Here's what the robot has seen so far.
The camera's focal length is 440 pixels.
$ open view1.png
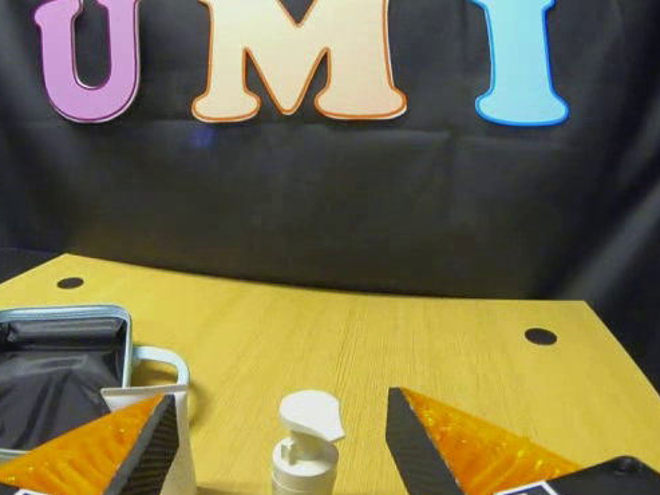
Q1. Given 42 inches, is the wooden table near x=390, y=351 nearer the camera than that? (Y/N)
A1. Y.

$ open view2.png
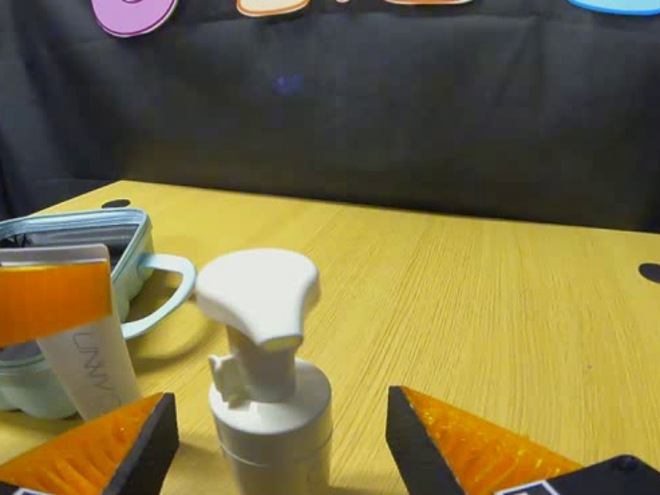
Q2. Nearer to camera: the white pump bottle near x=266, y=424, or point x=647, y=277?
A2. The white pump bottle near x=266, y=424.

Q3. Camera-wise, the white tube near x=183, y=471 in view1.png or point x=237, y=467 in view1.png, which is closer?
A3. The white tube near x=183, y=471 in view1.png.

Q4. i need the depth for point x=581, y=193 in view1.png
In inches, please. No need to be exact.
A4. ~26 inches.

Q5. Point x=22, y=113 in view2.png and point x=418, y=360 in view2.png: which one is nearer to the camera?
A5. Point x=418, y=360 in view2.png.

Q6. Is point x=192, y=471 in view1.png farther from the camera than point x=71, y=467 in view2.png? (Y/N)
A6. Y.

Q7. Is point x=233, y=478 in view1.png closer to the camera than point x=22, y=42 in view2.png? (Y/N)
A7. Y.

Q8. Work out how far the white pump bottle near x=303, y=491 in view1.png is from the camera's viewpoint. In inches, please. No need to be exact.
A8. ~10 inches.

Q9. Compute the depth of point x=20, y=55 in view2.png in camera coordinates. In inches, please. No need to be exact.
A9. ~29 inches.

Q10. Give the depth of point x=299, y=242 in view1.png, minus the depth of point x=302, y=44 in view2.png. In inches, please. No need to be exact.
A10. 7 inches.

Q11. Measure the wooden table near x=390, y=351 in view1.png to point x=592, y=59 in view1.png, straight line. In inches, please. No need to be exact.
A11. ~26 inches.

